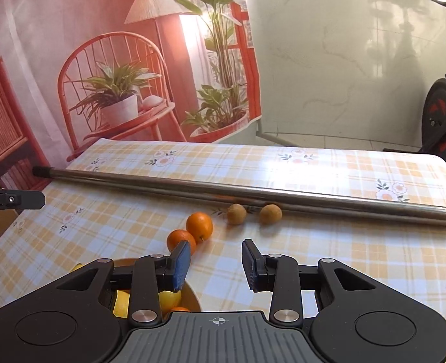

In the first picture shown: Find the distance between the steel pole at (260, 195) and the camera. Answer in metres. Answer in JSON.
{"result_m": 0.330}
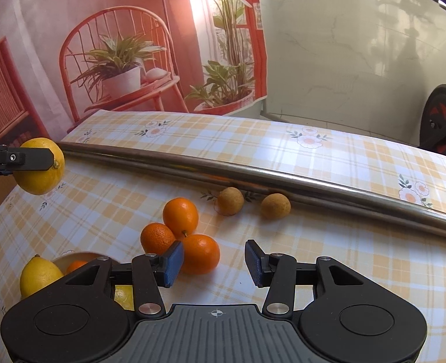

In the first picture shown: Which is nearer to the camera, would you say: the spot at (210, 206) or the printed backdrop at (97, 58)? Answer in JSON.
{"result": "spot at (210, 206)"}
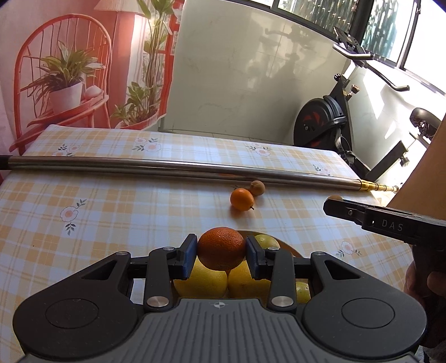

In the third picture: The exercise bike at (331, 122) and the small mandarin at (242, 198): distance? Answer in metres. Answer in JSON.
{"result_m": 1.034}
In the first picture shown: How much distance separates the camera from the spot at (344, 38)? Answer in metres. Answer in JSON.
{"result_m": 0.976}
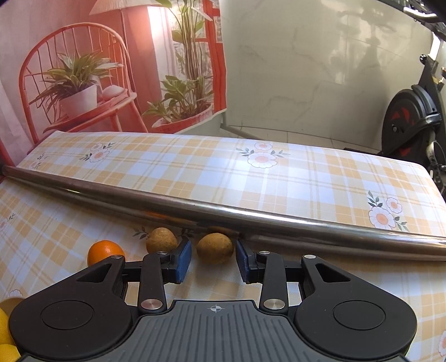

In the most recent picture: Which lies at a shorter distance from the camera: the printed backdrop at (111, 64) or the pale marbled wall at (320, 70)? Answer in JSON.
{"result": "printed backdrop"}
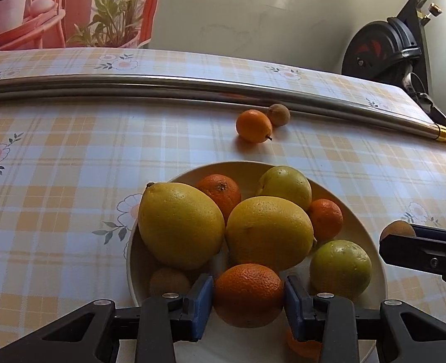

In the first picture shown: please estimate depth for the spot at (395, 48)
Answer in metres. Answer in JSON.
{"result_m": 0.888}
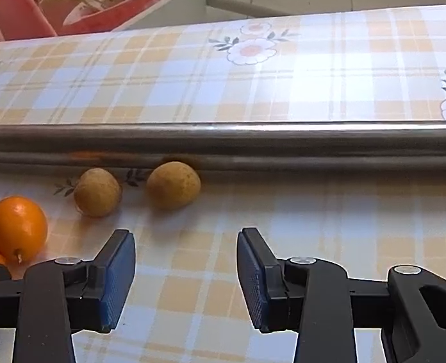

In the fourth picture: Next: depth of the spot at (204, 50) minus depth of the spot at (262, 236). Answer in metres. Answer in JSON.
{"result_m": 0.614}
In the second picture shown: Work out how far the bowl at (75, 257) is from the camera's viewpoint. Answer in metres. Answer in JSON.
{"result_m": 0.175}
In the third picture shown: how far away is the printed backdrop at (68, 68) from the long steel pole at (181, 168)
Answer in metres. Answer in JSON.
{"result_m": 0.547}
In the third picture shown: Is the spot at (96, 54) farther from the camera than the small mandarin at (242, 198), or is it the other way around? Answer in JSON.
{"result": "spot at (96, 54)"}
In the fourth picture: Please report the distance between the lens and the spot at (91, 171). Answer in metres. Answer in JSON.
{"result_m": 0.285}
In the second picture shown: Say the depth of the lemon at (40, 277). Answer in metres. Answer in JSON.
{"result_m": 0.130}
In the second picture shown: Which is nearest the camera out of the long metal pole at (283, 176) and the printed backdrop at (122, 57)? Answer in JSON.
{"result": "long metal pole"}
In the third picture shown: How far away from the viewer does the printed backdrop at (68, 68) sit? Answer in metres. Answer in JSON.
{"result_m": 0.466}
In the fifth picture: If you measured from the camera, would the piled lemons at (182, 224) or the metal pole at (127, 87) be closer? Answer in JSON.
{"result": "piled lemons"}
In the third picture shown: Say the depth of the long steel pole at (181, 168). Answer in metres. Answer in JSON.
{"result_m": 0.364}
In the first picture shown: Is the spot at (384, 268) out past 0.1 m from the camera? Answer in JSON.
{"result": true}
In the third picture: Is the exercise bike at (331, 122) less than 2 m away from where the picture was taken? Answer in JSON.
{"result": true}
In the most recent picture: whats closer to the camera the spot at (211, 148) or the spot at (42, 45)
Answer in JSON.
{"result": "spot at (211, 148)"}
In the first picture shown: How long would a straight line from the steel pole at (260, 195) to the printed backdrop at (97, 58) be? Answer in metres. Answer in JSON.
{"result_m": 0.699}
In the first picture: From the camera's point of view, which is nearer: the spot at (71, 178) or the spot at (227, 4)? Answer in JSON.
{"result": "spot at (71, 178)"}
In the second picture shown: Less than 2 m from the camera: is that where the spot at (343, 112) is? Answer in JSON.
{"result": true}
